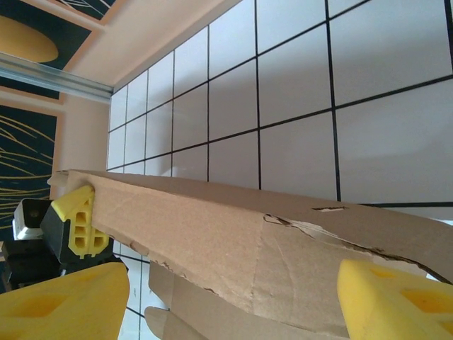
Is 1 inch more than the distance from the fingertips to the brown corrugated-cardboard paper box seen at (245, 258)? no
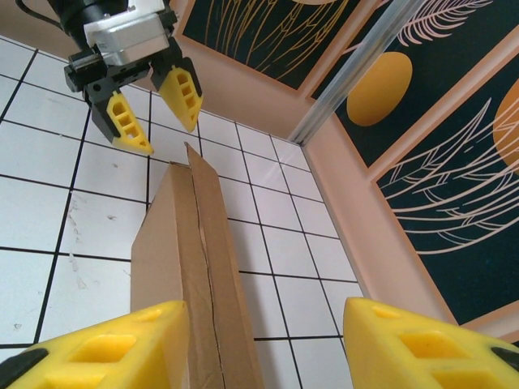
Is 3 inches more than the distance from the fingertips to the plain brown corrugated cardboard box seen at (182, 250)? no
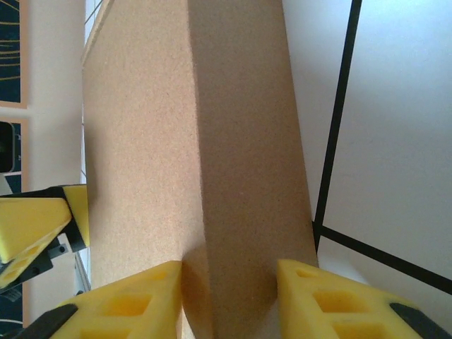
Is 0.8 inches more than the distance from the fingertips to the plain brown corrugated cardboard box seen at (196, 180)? no
